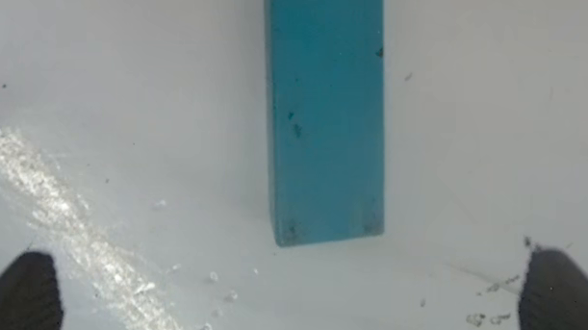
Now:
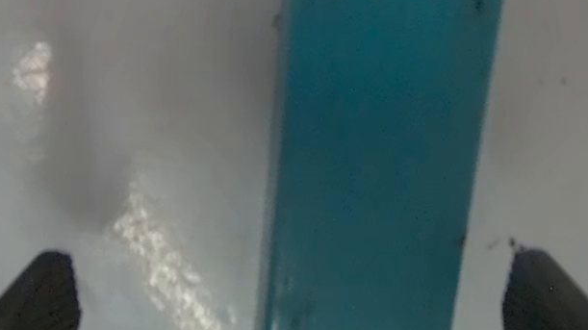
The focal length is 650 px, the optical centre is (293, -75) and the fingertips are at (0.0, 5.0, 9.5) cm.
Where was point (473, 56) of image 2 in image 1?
out of view
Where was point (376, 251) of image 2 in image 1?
[330, 63]
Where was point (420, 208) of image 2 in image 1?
[352, 33]
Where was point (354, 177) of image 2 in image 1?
[312, 18]
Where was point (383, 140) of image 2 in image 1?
out of view
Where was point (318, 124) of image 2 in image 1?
out of view
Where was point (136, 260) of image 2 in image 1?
[186, 107]
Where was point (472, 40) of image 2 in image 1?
out of view
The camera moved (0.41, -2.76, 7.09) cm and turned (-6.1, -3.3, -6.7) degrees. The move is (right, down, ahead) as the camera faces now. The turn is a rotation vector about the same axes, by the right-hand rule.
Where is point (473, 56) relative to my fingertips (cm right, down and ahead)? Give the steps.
Match in image 1: out of view, so can't triangulate
Depth ~ 9.0 cm
Right of the camera = (x - centre x) * depth / focal length = (473 - 293) * 9.0 / 650 = 2.5 cm
Down from the camera = (y - centre y) * depth / focal length = (56 - (-75)) * 9.0 / 650 = 1.8 cm
From the fingertips = (right, down, depth) - fingertips = (2.5, 1.8, 9.0) - (0.0, 5.0, 9.5) = (2.5, -3.2, -0.5) cm
Is that point where the fingertips would close? no
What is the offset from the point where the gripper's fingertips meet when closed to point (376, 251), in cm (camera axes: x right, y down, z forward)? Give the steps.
Match in image 1: (330, 63)
Lens distortion: small
Corrected for the turn = (330, 63) rotated by (6.1, 3.3, 6.7) degrees = (355, -2)
Parallax in y = -2 - 251 = -253 px
Pixels from centre = -2 - (-75) = 73 px
Depth = (focal length * move down - pixels from centre * move ahead) / parallax = (650 * (-2.76) - 73 * 7.09) / (-253) = (-1794 - 517.57) / (-253) = -2311.57 / (-253) = 9.1 cm
Right of the camera ~ 1.2 cm
Down from the camera ~ 4.3 cm
From the fingertips = (right, down, depth) - fingertips = (1.2, 4.3, 9.1) - (0.0, 5.0, 9.5) = (1.2, -0.7, -0.4) cm
Is that point where the fingertips would close? yes
